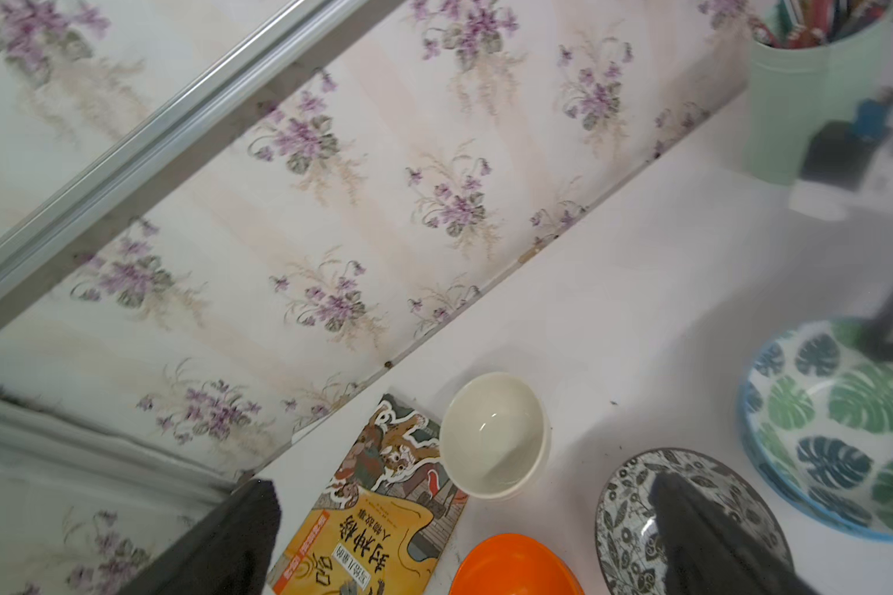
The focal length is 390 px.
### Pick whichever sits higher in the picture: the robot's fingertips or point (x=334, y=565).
the robot's fingertips

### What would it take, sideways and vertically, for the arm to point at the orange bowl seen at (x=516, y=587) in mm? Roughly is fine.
right by 43 mm, then down by 276 mm

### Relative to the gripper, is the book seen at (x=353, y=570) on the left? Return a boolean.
true

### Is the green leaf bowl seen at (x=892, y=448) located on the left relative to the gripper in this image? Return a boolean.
false

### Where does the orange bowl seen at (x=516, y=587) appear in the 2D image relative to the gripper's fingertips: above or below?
below

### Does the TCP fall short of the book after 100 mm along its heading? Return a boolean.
true

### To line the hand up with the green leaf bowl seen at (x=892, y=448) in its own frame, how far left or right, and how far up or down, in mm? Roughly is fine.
right by 280 mm, then down by 124 mm

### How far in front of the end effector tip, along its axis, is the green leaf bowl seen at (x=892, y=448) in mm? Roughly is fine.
117 mm

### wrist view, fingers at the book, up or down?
down

